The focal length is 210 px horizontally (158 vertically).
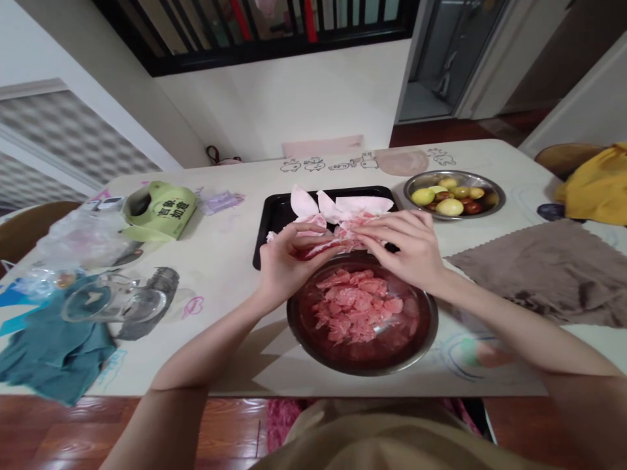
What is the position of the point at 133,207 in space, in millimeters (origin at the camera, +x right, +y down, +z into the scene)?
(-478, -97, 563)

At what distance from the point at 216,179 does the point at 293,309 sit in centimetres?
64.8

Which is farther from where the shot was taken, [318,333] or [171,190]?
[171,190]

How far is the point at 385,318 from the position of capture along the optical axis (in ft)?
1.126

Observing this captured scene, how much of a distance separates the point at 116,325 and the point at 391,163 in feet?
2.806

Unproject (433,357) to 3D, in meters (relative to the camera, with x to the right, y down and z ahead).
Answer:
(0.184, 0.249, 0.309)

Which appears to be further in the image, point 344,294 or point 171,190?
point 171,190

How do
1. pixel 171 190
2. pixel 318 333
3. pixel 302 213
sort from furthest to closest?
pixel 171 190 > pixel 302 213 > pixel 318 333

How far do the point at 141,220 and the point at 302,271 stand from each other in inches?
19.48

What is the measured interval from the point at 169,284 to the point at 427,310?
515mm

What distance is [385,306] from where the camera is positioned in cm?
33.4

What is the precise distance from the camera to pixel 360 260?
386 millimetres

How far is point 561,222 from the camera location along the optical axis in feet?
1.380

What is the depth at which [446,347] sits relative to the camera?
0.314m

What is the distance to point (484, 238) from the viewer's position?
1.408ft

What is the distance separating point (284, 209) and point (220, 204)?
18.8cm

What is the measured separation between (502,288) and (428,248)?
272 millimetres

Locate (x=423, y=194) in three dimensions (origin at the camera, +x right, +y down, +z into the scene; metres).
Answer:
(0.248, -0.121, 0.451)

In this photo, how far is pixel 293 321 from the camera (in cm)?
31.0

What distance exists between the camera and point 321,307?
0.358 meters

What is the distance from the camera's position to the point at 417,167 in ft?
1.954

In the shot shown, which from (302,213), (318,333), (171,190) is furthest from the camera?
(171,190)
